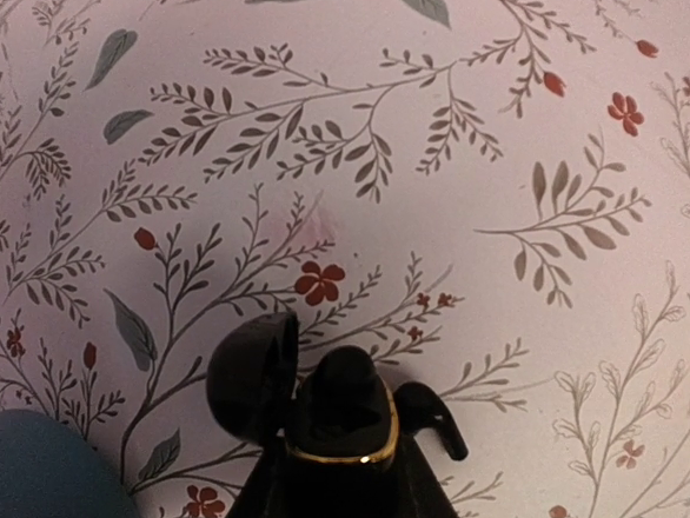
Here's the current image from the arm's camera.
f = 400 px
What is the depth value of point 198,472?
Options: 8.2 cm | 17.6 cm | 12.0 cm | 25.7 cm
12.0 cm
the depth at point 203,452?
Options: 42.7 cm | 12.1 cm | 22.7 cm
12.1 cm
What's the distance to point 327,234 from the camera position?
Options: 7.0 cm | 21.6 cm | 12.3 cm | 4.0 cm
12.3 cm
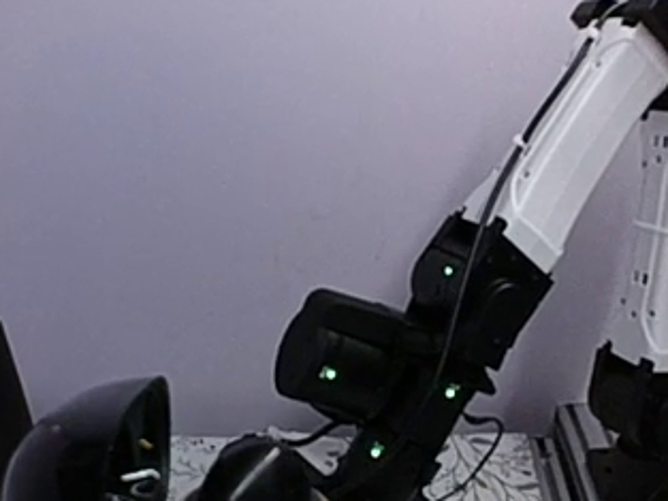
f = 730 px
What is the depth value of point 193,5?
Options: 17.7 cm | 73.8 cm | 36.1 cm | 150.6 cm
73.8 cm
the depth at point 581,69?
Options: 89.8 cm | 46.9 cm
46.9 cm
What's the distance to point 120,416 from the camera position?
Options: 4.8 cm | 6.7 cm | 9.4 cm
9.4 cm
